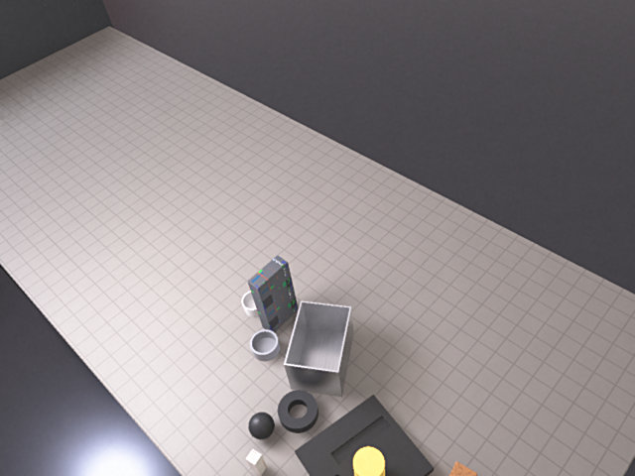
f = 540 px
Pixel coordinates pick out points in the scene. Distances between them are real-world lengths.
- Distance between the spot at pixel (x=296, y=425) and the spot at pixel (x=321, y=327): 188 millimeters
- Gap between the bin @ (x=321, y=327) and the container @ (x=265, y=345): 38 millimeters
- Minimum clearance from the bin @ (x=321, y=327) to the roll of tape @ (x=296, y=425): 7 millimeters
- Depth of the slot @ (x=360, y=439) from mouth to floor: 5 millimeters
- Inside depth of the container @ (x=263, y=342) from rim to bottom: 21 millimeters
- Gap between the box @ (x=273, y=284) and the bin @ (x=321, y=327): 39 millimeters
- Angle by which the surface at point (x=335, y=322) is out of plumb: 0°
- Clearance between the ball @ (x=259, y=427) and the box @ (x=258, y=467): 26 millimeters
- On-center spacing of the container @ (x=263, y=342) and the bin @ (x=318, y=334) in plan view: 107 millimeters
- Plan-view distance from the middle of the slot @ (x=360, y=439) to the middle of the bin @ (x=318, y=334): 158 millimeters
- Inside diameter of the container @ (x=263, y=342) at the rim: 43 millimeters
